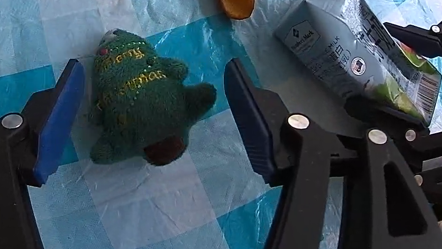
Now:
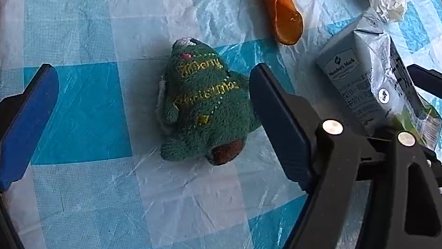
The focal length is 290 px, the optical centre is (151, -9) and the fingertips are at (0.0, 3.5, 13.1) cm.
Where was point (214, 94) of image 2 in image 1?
[129, 89]
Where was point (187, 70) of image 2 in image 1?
[102, 66]
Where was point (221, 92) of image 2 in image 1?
[137, 86]
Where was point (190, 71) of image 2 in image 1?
[105, 67]
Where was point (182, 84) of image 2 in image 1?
[99, 83]
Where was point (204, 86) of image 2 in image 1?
[118, 82]
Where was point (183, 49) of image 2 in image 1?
[105, 43]
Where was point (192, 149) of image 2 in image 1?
[117, 152]
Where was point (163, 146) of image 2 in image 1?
[92, 149]
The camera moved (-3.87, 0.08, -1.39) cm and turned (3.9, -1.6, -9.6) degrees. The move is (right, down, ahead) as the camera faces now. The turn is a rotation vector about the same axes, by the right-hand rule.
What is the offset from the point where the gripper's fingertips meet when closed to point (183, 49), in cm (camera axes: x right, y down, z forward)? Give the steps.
Match in image 1: (105, 43)
Lens distortion: small
With the camera's turn undone = (105, 43) rotated by (-3.9, 1.6, 9.6) degrees = (103, 55)
Disparity in x = 103 − 183 = -80 px
Pixels from centre = 103 − 151 = -48 px
Depth = (focal length × move right − pixels from centre × move ahead) ÷ disparity = (290 × (-3.87) − (-48) × (-1.39)) ÷ (-80) = (-1122.3 − 66.72) ÷ (-80) = -1189.02 ÷ (-80) = 14.9 cm
Right of the camera = (x − centre x) × depth ÷ focal length = (183 − 151) × 14.9 ÷ 290 = 1.6 cm
Down from the camera = (y − centre y) × depth ÷ focal length = (49 − (-9)) × 14.9 ÷ 290 = 3.0 cm
Offset = (right, down, depth) − fingertips = (1.6, 3.0, 14.9) − (0.0, 3.5, 13.1) = (1.6, -0.5, 1.8) cm
If I closed now, would that point be between the fingertips? no
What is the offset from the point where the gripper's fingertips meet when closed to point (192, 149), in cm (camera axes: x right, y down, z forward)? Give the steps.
Match in image 1: (117, 152)
Lens distortion: too large to triangulate
Depth ≈ 12.5 cm
Right of the camera ≈ 2.0 cm
Down from the camera ≈ 7.7 cm
Offset = (right, down, depth) − fingertips = (2.0, 7.7, 12.5) − (0.0, 3.5, 13.1) = (2.0, 4.2, -0.6) cm
If I closed now, would that point be between the fingertips? no
